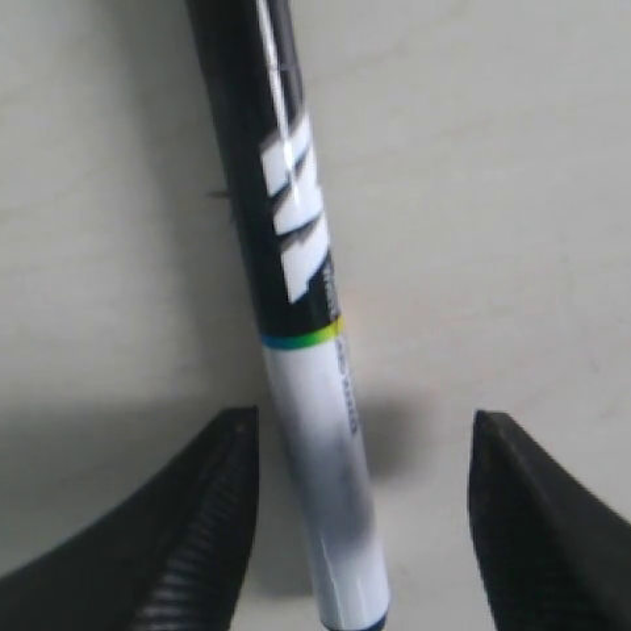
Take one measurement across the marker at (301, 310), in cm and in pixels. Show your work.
Physical span ≈ 1.4 cm
Endpoints: (256, 320), (338, 303)
Span in the image = √((338 − 256)² + (320 − 303)²) = 84 px
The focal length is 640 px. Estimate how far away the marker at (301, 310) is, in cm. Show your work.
Depth = focal length × physical span ÷ span in the image = 640 × 1.4 ÷ 84 = 10.7 cm
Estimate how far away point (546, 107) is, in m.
0.11
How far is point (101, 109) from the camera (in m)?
0.11
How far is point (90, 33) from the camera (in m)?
0.10
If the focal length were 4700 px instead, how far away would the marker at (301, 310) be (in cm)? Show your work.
Depth = focal length × physical span ÷ span in the image = 4700 × 1.4 ÷ 84 = 78.3 cm
